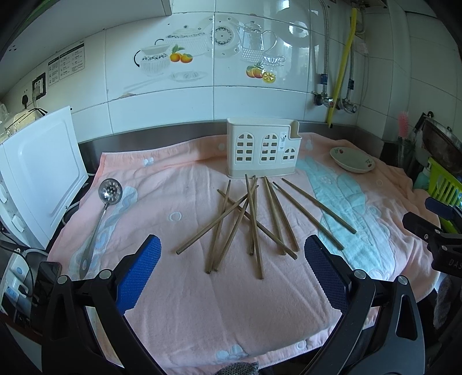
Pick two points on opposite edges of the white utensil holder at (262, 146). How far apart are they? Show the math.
Physical size: about 15.6 cm
Edge pixels: (264, 118), (264, 176)
Size in pixels = 176 - 118 = 58 px
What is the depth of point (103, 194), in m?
0.341
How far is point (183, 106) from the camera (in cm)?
47.7
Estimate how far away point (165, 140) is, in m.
0.495
